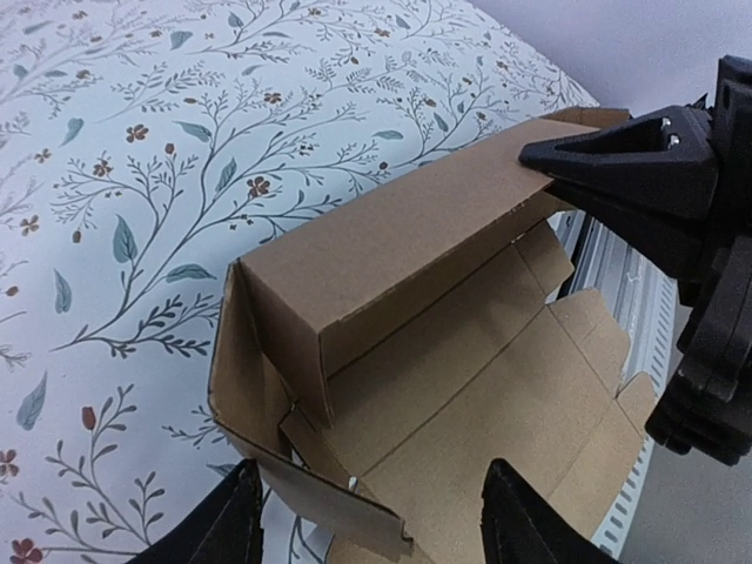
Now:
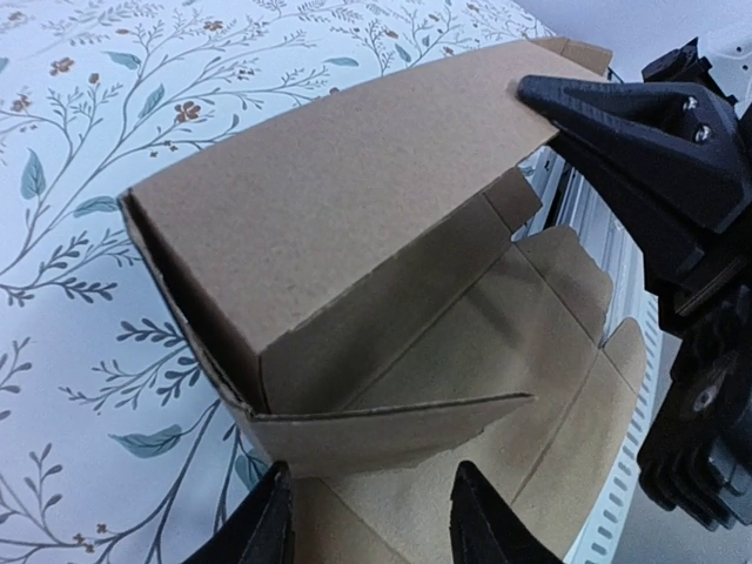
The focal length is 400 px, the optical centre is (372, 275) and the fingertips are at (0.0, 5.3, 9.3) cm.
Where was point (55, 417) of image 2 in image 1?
[159, 450]
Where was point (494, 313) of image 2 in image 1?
[518, 367]
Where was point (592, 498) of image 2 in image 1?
[599, 519]
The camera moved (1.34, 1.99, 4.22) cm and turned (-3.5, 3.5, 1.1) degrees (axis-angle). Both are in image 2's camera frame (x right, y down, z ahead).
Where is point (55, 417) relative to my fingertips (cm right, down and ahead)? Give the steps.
Same point in image 1: (159, 450)
Lens distortion: too large to triangulate
Estimated depth: about 11.3 cm
Right of the camera: about -12.1 cm
Down from the camera: about 5.4 cm
From the fingertips = (right, down, depth) - fingertips = (-12.1, 5.4, 11.3) - (0.0, 5.3, 9.3) = (-12.1, 0.1, 2.0) cm
Is that point where the fingertips would close? no
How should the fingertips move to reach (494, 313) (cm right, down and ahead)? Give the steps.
Same point in image 1: (518, 367)
Lens distortion: too large to triangulate
Estimated depth: about 20.3 cm
Right of the camera: about 6.4 cm
Down from the camera: about 2.0 cm
From the fingertips = (right, down, depth) - fingertips = (6.4, 2.0, 20.3) - (0.0, 5.3, 9.3) = (6.4, -3.3, 11.0) cm
Is that point where the fingertips would close? no
